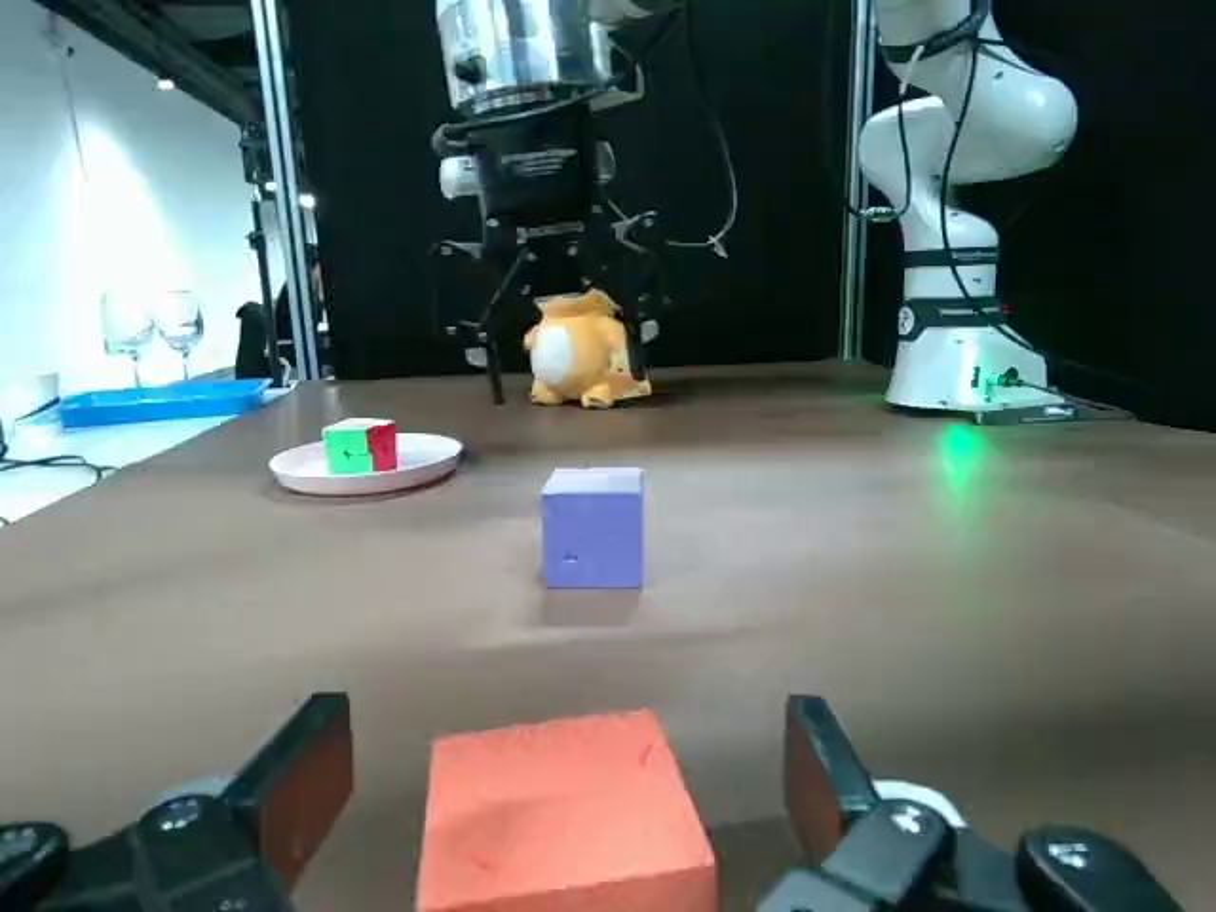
What's the depth to the purple block @ [589, 504]? (in centimetres)
Answer:
43.1
What's the depth to the orange foam square block @ [567, 816]? (in centimetres)
Answer:
16.8
2.4 cm wide hole, the purple block @ [589, 504] pass or not
True or false?
Answer:
false
